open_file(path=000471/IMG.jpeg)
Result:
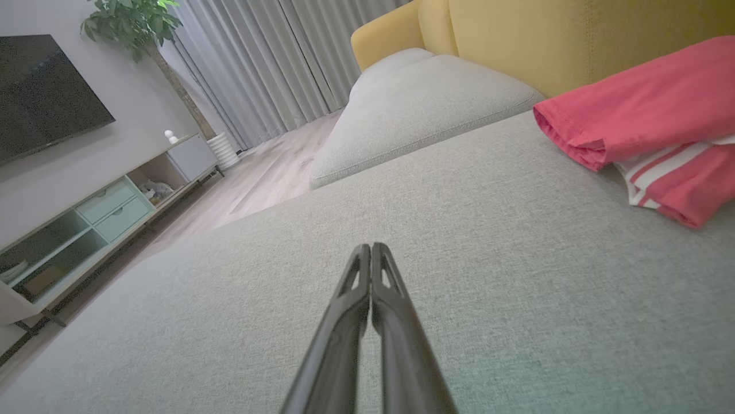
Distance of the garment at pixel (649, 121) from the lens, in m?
0.182
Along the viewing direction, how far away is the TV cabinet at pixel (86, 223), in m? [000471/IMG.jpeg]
1.664
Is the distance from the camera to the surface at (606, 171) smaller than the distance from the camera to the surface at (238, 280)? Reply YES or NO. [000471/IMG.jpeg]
YES
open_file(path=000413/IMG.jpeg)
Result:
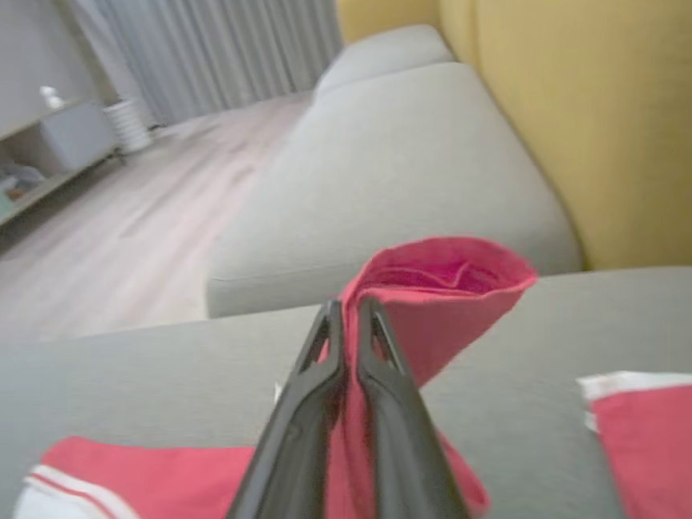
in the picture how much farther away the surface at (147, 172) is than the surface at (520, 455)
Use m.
2.317
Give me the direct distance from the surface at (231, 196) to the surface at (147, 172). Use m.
1.094
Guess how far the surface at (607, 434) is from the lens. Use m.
0.213
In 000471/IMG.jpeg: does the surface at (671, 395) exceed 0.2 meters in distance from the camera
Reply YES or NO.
NO
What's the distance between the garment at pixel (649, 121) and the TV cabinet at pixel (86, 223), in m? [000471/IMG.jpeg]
2.415
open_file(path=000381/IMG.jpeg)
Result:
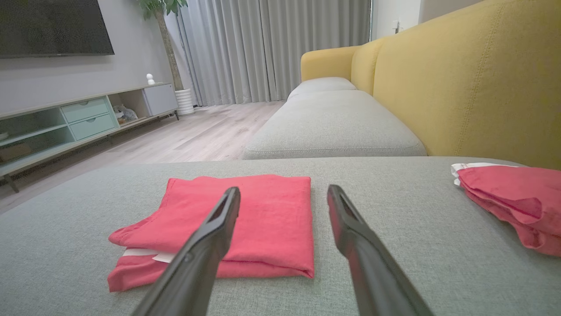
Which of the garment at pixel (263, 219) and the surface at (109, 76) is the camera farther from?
surface at (109, 76)
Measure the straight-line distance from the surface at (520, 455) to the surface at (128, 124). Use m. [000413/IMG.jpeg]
3.454
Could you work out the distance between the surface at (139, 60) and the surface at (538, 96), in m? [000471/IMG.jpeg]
3.665
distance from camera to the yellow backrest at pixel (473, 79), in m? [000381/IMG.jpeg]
0.457
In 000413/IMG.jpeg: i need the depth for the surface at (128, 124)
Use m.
2.991
